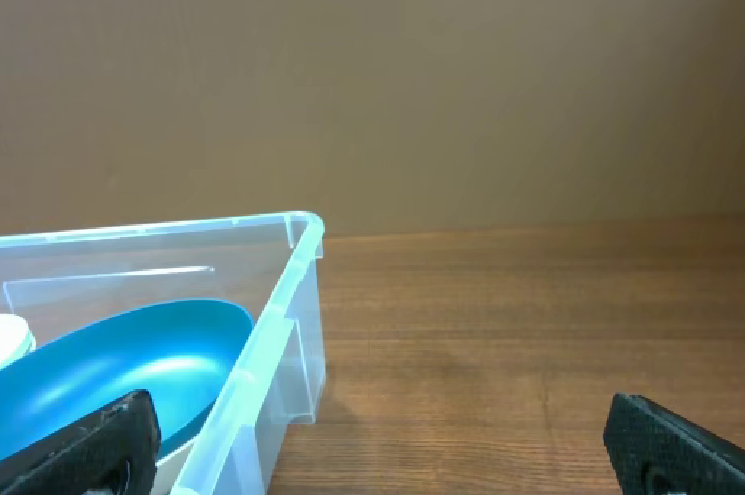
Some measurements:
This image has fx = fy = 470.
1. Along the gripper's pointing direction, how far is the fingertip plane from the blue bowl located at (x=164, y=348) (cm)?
23 cm.
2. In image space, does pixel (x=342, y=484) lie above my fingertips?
No.
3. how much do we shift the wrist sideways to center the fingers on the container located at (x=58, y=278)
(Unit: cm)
29 cm left.
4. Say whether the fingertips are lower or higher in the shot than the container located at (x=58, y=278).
Lower.
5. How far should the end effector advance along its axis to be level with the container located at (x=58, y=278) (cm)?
27 cm.
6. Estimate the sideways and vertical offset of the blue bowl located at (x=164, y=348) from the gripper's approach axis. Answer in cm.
19 cm left / 16 cm down.
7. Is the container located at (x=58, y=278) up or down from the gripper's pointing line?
Down.
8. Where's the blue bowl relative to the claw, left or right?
Left.
